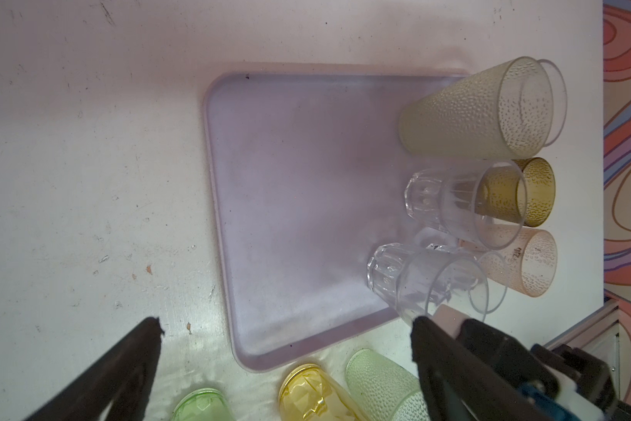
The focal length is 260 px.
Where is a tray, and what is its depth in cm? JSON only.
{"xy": [312, 167], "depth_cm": 27.3}
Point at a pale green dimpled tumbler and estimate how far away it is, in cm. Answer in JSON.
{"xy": [382, 386], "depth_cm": 25.8}
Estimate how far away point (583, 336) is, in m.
0.509
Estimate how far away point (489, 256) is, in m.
0.319
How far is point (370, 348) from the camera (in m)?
0.319
